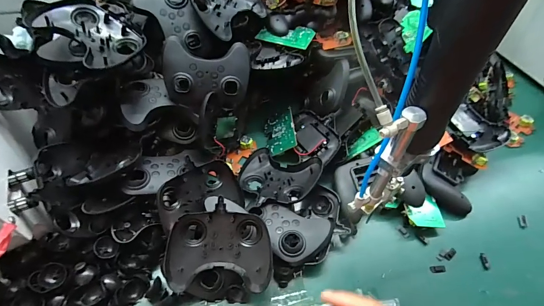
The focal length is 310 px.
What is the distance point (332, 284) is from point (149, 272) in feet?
0.76

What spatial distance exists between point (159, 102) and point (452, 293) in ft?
1.52

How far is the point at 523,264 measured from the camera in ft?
1.38

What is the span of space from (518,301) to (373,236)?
0.627 ft

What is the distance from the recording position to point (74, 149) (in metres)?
0.41

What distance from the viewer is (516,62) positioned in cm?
68.3

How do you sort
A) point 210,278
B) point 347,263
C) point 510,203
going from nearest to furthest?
point 210,278
point 347,263
point 510,203

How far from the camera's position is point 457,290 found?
0.40 m

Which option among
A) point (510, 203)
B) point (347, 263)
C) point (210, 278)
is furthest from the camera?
point (510, 203)

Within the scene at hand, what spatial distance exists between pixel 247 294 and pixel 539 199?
0.47 meters

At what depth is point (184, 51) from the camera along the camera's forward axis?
427 mm

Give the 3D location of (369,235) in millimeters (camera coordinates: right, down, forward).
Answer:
(137, 116, 435)

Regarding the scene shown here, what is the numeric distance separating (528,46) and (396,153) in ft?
2.08

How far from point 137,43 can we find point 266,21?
231mm

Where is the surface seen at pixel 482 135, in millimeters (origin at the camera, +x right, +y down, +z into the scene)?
(337, -28, 497)

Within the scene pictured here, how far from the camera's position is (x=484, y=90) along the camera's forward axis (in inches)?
21.70

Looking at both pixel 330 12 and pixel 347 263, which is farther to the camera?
pixel 330 12

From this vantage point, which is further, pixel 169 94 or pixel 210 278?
pixel 169 94

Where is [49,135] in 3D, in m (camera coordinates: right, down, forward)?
(-0.287, -0.022, 0.401)

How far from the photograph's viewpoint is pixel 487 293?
39.7 centimetres

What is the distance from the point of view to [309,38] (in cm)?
51.6

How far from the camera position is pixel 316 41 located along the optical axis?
54.5 centimetres

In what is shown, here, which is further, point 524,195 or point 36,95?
point 524,195
